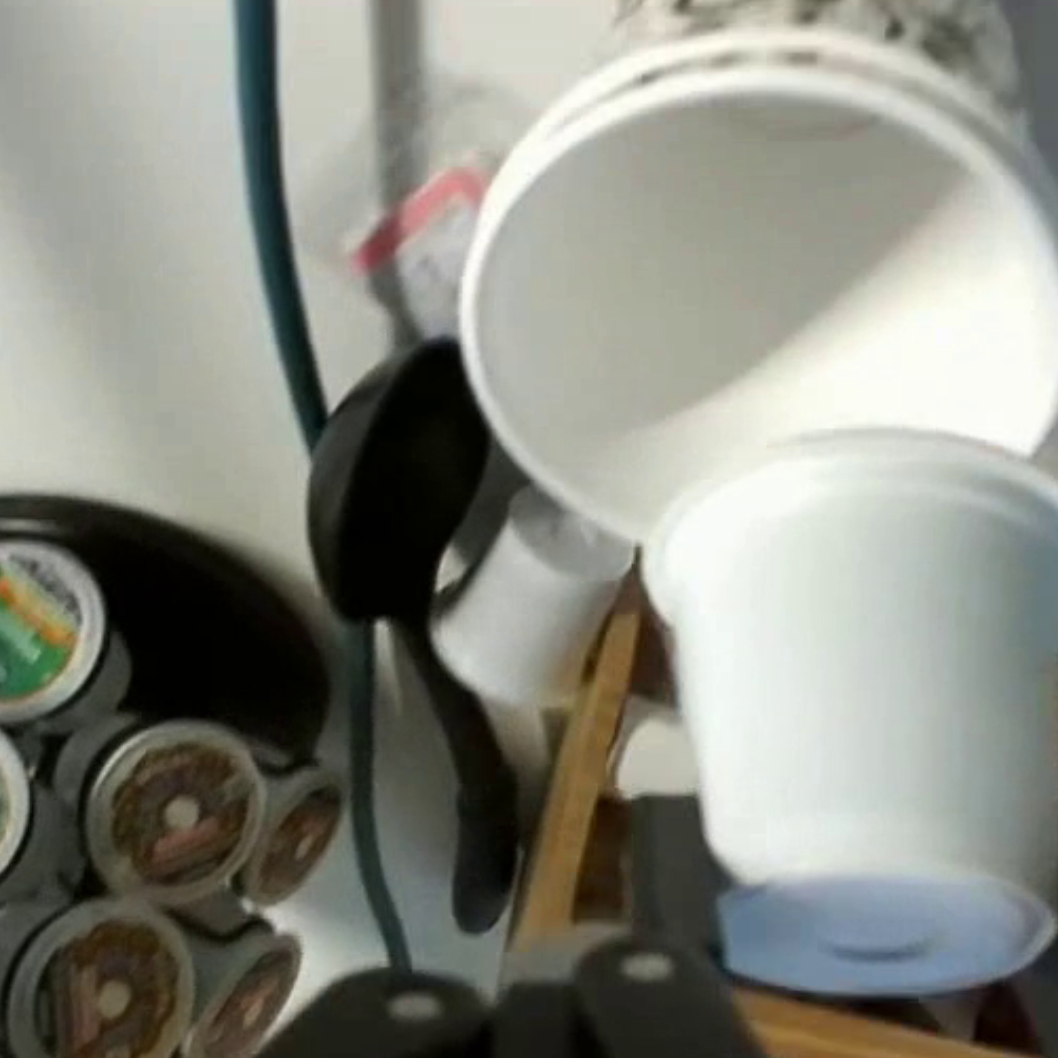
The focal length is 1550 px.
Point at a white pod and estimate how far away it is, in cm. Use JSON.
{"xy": [881, 659], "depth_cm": 15.3}
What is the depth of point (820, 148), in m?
0.220
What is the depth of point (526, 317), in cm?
23.2
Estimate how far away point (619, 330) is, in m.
0.239
